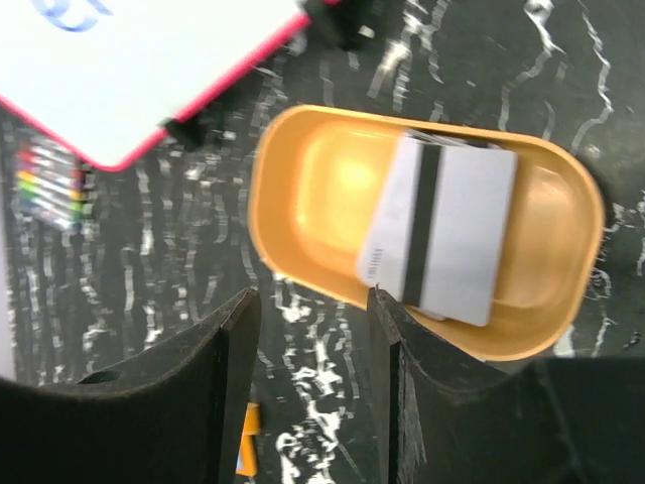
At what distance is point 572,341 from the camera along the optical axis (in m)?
0.21

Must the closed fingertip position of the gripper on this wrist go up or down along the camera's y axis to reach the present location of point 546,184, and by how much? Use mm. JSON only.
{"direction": "up", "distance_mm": 48}

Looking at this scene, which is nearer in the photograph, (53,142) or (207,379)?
(207,379)

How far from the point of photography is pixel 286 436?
34.3 cm

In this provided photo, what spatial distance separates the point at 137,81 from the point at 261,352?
0.738 feet

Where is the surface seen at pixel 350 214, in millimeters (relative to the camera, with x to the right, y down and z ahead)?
(18, -18, 280)

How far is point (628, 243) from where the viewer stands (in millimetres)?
196

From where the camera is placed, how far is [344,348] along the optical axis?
0.984 feet

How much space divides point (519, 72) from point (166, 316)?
36.1 centimetres

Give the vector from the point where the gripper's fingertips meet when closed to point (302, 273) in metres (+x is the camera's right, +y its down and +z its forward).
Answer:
(-0.008, 0.001, 0.124)

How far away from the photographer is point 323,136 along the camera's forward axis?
0.916 ft

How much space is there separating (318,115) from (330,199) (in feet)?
0.20

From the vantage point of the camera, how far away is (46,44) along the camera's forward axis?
1.023 ft

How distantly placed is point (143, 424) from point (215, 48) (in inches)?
11.05

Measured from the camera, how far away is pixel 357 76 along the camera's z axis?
0.27 meters

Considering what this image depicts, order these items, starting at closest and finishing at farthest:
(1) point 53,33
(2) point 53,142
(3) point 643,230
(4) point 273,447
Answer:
(3) point 643,230
(1) point 53,33
(4) point 273,447
(2) point 53,142

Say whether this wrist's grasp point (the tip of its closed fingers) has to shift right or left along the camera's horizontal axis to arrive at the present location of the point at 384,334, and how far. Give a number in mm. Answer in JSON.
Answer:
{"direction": "right", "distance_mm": 18}

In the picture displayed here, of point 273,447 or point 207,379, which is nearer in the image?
point 207,379

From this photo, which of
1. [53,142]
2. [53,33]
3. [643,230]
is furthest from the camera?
[53,142]

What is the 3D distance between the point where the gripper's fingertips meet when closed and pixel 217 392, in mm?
61

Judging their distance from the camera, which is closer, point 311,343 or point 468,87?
point 468,87

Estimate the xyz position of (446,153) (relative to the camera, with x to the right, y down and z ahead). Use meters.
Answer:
(0.062, -0.044, 0.215)

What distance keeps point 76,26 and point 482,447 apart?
352mm

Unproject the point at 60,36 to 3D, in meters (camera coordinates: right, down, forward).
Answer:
(-0.180, -0.142, 0.305)

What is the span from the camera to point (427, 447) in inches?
2.34

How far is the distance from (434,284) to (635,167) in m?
0.10

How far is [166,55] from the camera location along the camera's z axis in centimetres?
30.0
